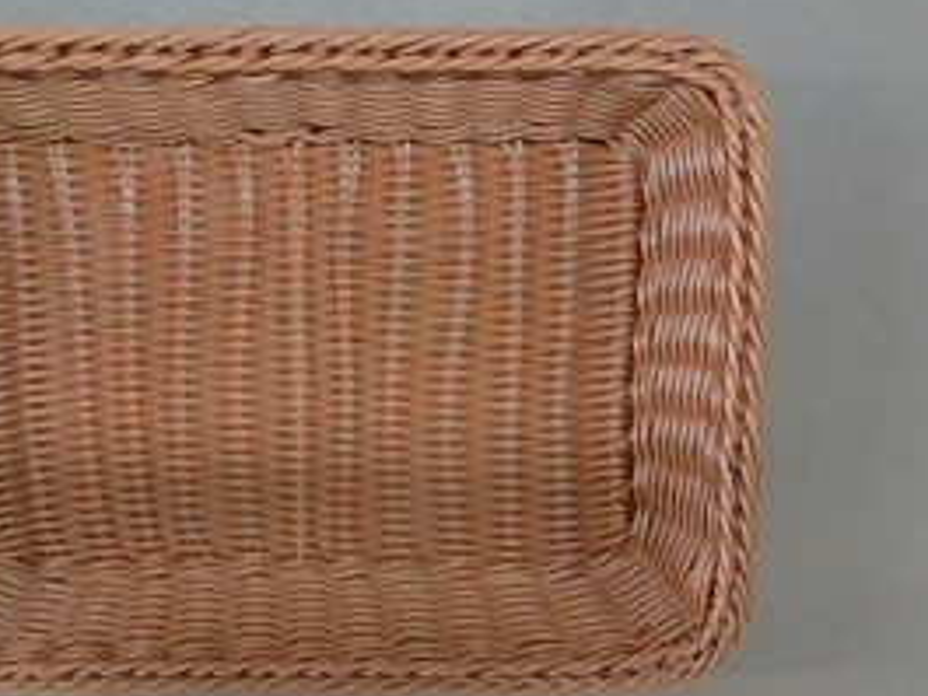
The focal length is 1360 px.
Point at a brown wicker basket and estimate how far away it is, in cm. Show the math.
Location: (285, 54)
Edge pixels: (285, 29), (285, 687)
Size in the image = 687 − 29 = 658 px
Physical size ≈ 24.0 cm
Depth = focal length × physical size / size in the image = 1360 × 24.0 / 658 = 49.6 cm
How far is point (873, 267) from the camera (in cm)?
54.5
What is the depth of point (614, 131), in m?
0.523
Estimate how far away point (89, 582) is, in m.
0.554
